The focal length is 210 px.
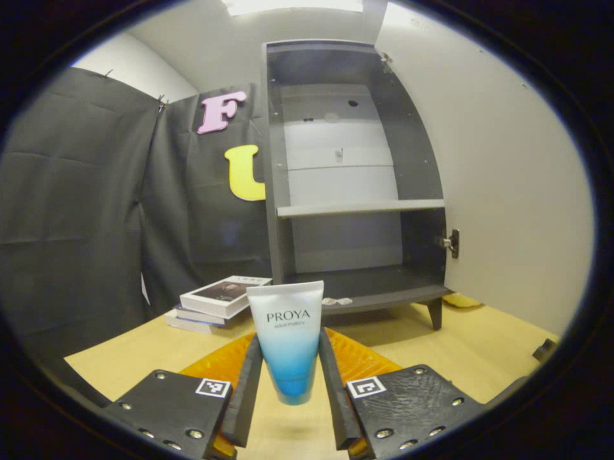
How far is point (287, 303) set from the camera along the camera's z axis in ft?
0.413

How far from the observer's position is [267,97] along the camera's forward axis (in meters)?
0.387

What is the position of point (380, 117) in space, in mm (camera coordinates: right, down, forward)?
(315, -521, 680)

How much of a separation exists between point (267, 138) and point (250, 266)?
75.5 cm

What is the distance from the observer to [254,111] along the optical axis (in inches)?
40.59

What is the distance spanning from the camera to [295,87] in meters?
0.706

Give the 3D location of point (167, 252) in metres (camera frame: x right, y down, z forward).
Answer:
(-0.787, 0.147, 0.961)

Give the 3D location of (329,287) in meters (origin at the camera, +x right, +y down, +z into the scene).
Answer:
(0.062, 0.176, 0.527)

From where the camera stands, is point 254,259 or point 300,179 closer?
point 300,179

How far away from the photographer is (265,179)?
1.310 ft

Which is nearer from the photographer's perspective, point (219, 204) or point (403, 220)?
point (403, 220)

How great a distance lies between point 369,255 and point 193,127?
4.234 ft

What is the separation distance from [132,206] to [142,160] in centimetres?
36.4

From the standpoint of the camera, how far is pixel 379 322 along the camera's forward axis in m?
0.508

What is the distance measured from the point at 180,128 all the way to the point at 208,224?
78.8cm

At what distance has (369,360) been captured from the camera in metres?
0.091

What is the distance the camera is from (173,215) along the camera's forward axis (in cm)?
96.3

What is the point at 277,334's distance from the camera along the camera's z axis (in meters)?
0.122

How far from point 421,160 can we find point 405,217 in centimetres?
23.3

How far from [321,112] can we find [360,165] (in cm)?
30.4

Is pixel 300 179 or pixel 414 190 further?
pixel 300 179

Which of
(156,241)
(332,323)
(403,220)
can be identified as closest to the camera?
(332,323)

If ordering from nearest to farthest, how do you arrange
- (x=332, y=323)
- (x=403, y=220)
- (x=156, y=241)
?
(x=332, y=323) → (x=403, y=220) → (x=156, y=241)
